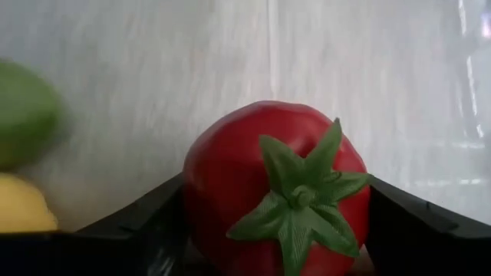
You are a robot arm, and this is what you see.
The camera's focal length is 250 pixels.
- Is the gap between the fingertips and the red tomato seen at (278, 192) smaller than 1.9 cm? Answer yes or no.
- No
